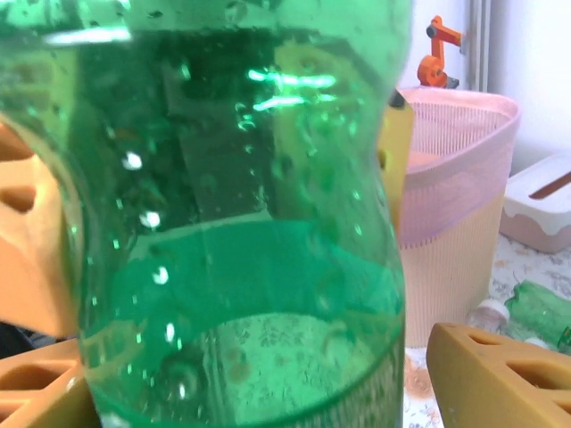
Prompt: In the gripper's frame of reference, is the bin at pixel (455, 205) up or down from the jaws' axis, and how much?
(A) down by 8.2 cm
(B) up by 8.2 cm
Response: (A) down by 8.2 cm

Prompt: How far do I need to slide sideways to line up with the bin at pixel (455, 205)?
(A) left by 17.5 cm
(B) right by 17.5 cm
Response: (B) right by 17.5 cm

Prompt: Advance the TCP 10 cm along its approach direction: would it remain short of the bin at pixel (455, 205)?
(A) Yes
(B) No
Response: (A) Yes

